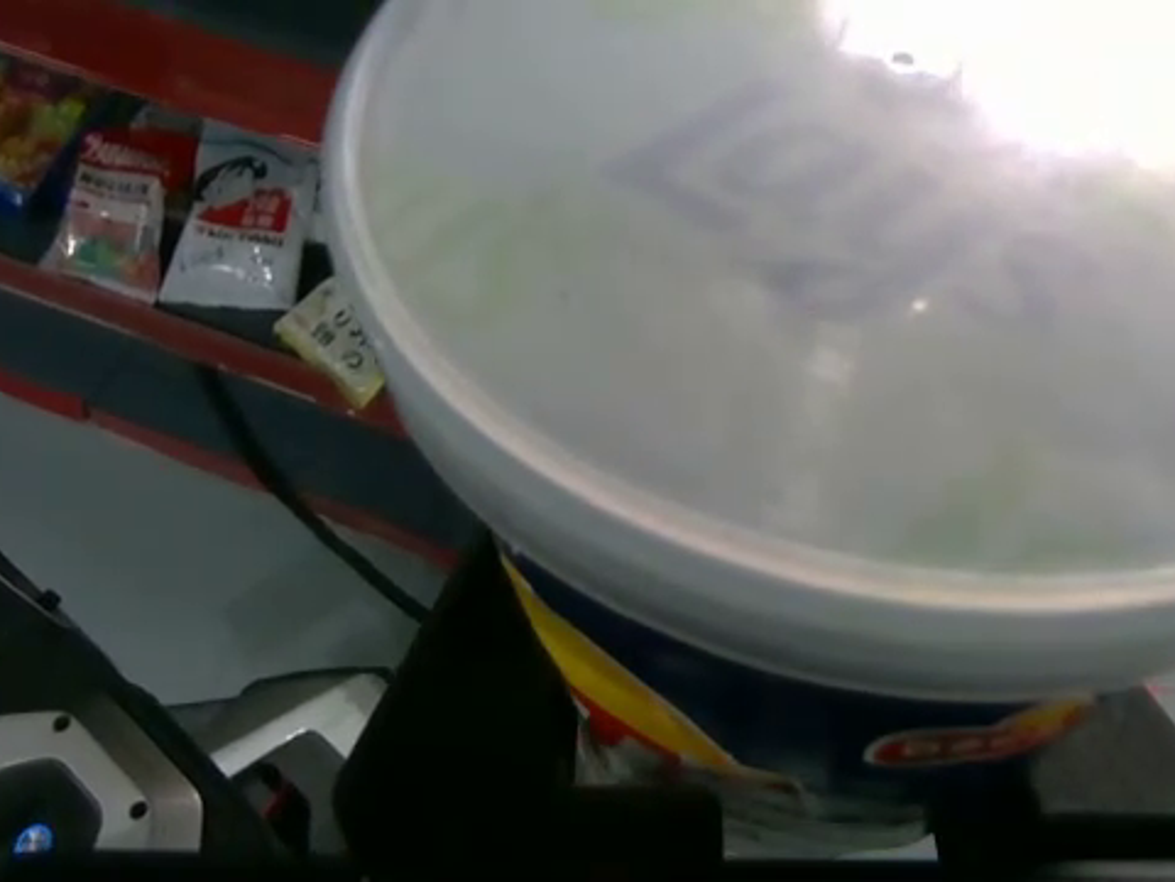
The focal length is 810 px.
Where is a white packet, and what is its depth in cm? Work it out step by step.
Pixel: (241, 243)
Endpoints: (192, 213), (303, 242)
Apparent size = sqrt((303 - 192)^2 + (242 - 213)^2) = 115 px
Real size ≈ 11.4 cm
Depth = focal length * real size / apparent size = 810 * 11.4 / 115 = 80.3 cm
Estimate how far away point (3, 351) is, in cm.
120.2
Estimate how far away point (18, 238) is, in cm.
80.3
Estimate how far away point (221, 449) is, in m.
1.154
